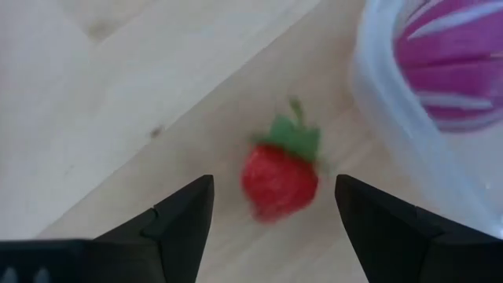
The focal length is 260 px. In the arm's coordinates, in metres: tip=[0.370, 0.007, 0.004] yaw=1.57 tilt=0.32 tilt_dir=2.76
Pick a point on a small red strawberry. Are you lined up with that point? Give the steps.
Small red strawberry: at (280, 180)
Where the gripper would land: (277, 188)
Error right in the picture ≈ -0.001 m
Error up in the picture ≈ 0.006 m
Picture right, in the arm's axes = (cos(yaw), sin(yaw)) = (cos(1.57), sin(1.57)) = (0.001, 1.000)
Picture up, in the arm's axes = (-sin(yaw), cos(yaw)) = (-1.000, 0.001)
Move = error right × picture right + error up × picture up = -0.001 × (0.001, 1.000) + 0.006 × (-1.000, 0.001) = (-0.006, -0.001) m
Goal = tip + move = (0.370, 0.007) + (-0.006, -0.001) = (0.364, 0.006) m
Distance to move = √((-0.006)² + (-0.001)²) = 0.006 m
Lined up (within 0.02 m)? 0.006 < 0.02, so yes
